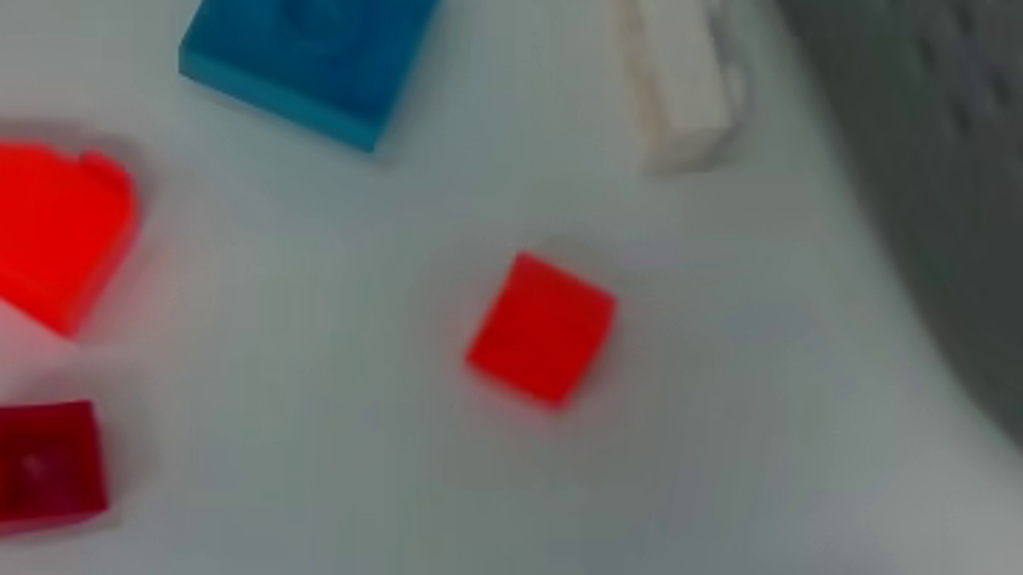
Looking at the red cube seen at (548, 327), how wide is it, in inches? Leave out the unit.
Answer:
0.6
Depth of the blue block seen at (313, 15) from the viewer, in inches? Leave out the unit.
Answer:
9.9
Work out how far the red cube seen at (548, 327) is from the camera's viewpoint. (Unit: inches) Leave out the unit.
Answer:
9.5
